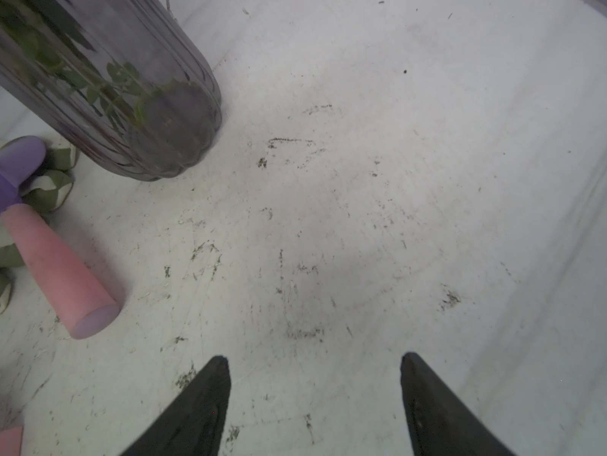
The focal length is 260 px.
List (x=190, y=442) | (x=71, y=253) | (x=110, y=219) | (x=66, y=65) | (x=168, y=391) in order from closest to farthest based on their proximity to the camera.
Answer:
(x=190, y=442) < (x=66, y=65) < (x=168, y=391) < (x=71, y=253) < (x=110, y=219)

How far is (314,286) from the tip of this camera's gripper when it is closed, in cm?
6.2

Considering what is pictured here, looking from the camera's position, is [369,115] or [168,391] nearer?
[168,391]

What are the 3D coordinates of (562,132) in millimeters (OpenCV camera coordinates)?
(160, -55, 151)

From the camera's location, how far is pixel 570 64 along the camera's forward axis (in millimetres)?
161

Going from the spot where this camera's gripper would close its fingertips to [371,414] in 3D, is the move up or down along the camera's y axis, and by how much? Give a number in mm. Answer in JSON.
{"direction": "down", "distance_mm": 41}

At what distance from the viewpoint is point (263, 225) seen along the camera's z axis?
0.570 feet

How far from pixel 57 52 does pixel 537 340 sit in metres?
0.262

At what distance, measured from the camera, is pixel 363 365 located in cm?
13.9

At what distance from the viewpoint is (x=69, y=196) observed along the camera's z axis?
0.214m

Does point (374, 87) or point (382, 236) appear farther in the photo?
point (374, 87)

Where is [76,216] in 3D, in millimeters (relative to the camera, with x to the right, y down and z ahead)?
(-178, -9, 207)

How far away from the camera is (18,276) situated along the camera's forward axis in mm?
202

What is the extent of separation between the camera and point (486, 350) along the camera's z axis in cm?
13.0

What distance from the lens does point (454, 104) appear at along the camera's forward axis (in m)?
0.170

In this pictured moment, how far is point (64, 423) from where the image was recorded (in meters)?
0.164

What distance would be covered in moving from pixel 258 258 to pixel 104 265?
11.6 cm

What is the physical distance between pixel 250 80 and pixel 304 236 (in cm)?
13.6

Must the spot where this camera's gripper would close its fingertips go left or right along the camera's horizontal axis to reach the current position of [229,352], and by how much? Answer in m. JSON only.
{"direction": "left", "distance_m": 0.046}

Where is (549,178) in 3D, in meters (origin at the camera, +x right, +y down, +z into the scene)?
(0.146, -0.027, 0.145)

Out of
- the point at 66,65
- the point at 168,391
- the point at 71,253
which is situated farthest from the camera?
the point at 71,253

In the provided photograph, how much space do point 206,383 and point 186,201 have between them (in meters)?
0.138

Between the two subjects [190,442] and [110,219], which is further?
[110,219]

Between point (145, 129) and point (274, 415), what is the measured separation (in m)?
0.169

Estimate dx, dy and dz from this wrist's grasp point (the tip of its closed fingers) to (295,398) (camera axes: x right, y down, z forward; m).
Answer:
(-0.006, 0.039, 0.046)

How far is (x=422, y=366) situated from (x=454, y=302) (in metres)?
0.071

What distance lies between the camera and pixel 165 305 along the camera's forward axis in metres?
0.172
